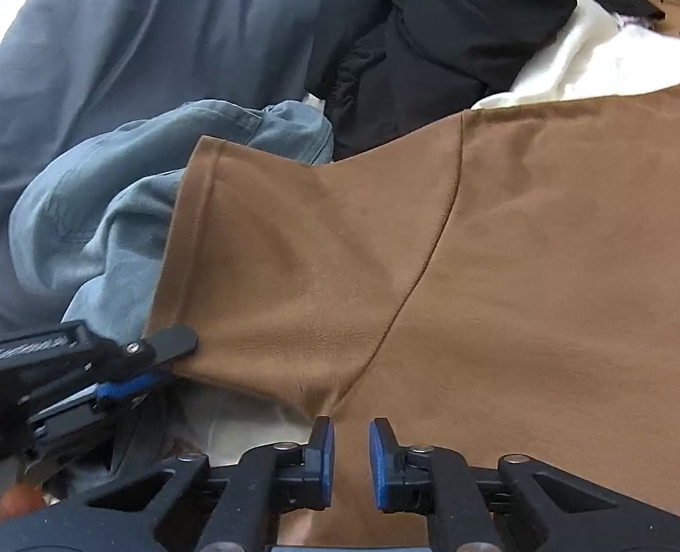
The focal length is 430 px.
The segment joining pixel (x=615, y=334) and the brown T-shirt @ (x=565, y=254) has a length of 5.4 centimeters.
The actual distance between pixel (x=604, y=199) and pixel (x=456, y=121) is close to 12.4 centimeters.
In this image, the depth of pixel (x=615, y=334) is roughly 15.6 centimeters.
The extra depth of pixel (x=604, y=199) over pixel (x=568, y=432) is 6.3 centimeters.
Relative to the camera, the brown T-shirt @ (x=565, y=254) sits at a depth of 19.7 centimeters.
